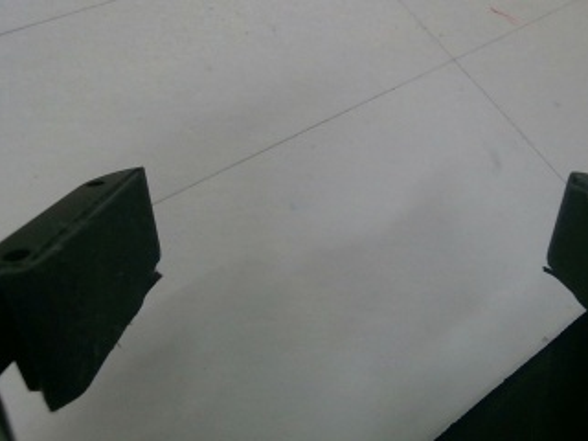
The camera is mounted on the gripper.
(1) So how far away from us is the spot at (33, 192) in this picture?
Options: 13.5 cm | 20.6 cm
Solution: 13.5 cm
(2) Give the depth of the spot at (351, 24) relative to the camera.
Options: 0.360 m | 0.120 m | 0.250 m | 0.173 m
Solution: 0.173 m
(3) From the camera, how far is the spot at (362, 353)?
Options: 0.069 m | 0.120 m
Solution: 0.120 m
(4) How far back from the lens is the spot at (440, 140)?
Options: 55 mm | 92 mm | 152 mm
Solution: 152 mm
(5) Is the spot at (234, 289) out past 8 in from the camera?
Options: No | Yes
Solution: No
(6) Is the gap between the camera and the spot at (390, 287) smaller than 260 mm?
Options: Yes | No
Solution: Yes
